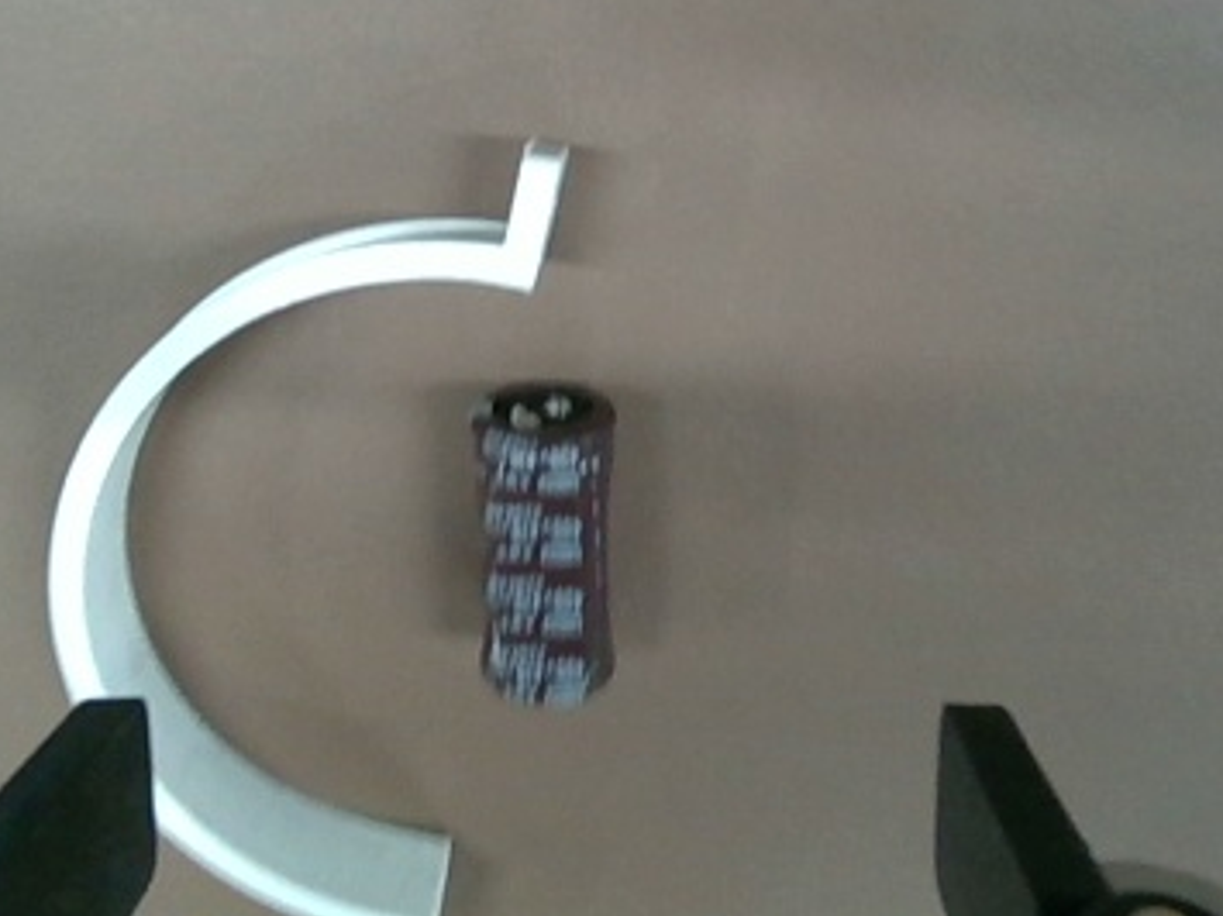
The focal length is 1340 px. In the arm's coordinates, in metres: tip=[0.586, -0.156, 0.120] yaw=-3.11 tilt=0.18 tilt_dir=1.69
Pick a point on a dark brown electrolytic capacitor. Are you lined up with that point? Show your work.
Dark brown electrolytic capacitor: at (542, 439)
Going straight down, the gripper lands at: (565, 455)
Offset right in the picture ≈ -0.005 m
Offset up in the picture ≈ 0.003 m
Picture right, in the arm's axes = (cos(yaw), sin(yaw)) = (cos(-3.11), sin(-3.11)) = (-1.000, -0.032)
Picture up, in the arm's axes = (-sin(yaw), cos(yaw)) = (0.032, -1.000)
Move = offset right · picture right + offset up · picture up = -0.005 · (-1.000, -0.032) + 0.003 · (0.032, -1.000) = (0.005, -0.003) m
Target = tip + move = (0.586, -0.156) + (0.005, -0.003) = (0.591, -0.159) m
Distance to move = √(0.005² + (-0.003)²) = 0.006 m
Lined up (within 0.02 m)? 0.006 < 0.02, so yes
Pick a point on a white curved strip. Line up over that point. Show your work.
White curved strip: at (353, 876)
Going straight down, the gripper lands at: (565, 455)
Offset right in the picture ≈ -0.052 m
Offset up in the picture ≈ -0.109 m
Picture right, in the arm's axes = (cos(yaw), sin(yaw)) = (cos(-3.11), sin(-3.11)) = (-1.000, -0.032)
Picture up, in the arm's axes = (-sin(yaw), cos(yaw)) = (0.032, -1.000)
Move = offset right · picture right + offset up · picture up = -0.052 · (-1.000, -0.032) + (-0.109) · (0.032, -1.000) = (0.049, 0.111) m
Target = tip + move = (0.586, -0.156) + (0.049, 0.111) = (0.635, -0.045) m
Distance to move = √(0.049² + 0.111²) = 0.121 m
Lined up before moving (within 0.02 m)? 0.121 ≥ 0.02, so no
